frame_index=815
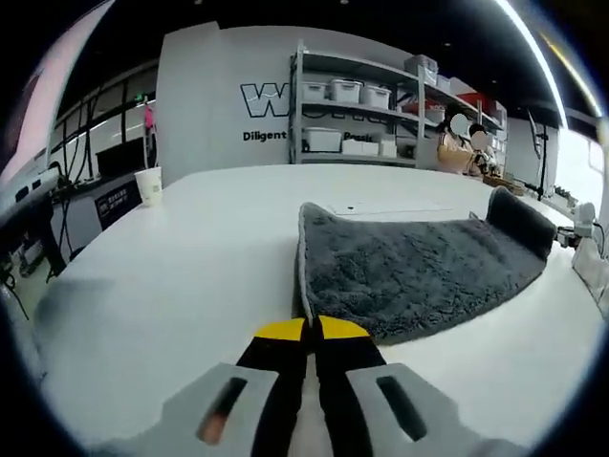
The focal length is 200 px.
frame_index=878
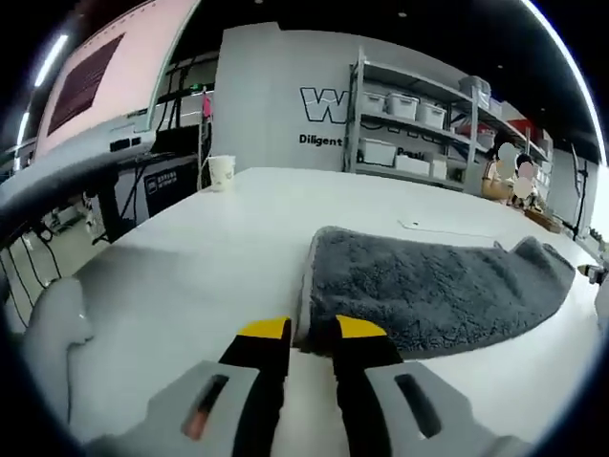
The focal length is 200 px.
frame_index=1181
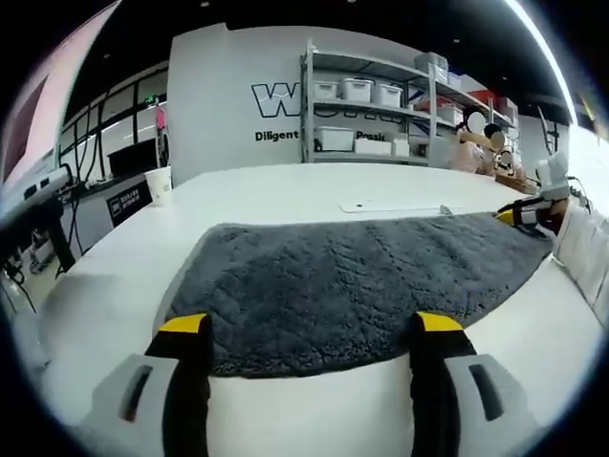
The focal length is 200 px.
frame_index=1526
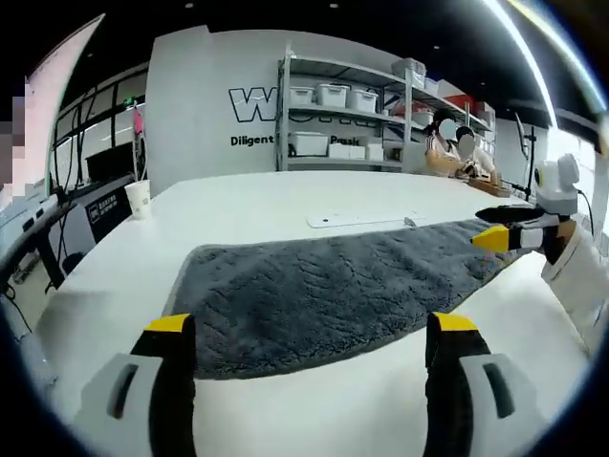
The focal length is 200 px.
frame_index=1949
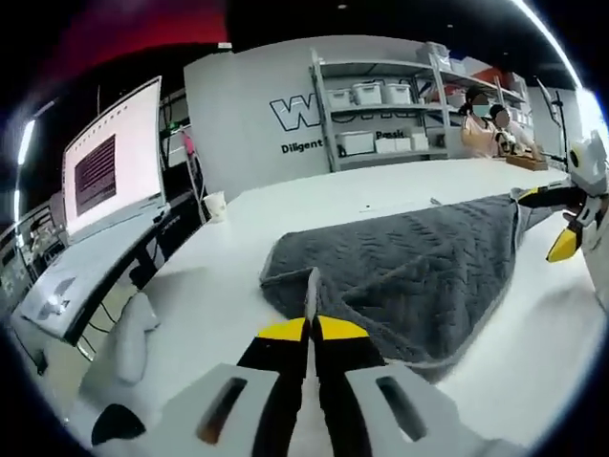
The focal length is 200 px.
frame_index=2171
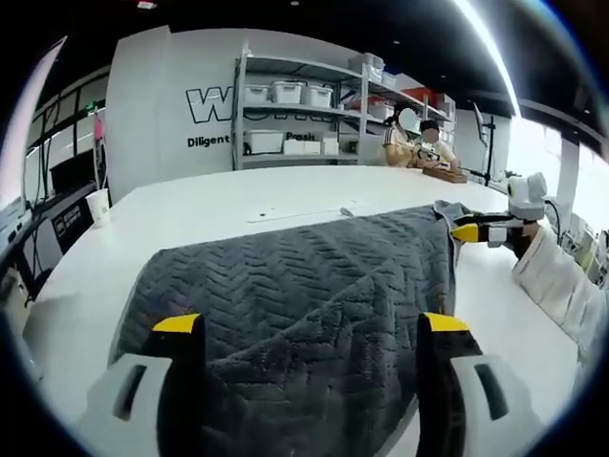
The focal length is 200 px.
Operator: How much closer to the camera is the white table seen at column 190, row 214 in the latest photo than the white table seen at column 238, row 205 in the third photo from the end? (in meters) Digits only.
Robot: 0.07
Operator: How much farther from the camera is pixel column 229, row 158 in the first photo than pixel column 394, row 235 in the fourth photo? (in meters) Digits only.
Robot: 1.99
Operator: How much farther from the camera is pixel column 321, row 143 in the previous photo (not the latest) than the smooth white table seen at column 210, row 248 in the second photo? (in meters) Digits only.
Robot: 2.28
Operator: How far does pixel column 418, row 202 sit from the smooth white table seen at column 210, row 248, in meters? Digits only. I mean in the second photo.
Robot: 0.52
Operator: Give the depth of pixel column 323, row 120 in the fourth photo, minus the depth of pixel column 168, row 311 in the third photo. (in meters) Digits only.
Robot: 2.28
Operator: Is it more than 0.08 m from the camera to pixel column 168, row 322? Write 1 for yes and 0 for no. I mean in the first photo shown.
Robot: 1
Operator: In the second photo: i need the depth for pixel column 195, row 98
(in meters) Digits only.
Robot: 2.49
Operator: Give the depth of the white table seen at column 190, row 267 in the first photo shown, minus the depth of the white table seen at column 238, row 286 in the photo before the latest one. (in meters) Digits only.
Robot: -0.09
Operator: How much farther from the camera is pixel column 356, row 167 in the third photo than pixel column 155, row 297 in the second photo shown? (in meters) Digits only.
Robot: 0.60
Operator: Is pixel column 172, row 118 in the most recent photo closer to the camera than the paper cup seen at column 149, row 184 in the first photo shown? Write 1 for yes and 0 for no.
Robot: 0
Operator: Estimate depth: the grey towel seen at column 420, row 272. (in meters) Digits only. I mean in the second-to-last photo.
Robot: 0.18
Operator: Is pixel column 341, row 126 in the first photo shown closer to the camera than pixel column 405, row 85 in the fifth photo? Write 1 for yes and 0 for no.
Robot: 0
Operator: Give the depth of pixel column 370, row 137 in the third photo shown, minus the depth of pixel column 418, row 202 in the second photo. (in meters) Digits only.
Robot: 1.95
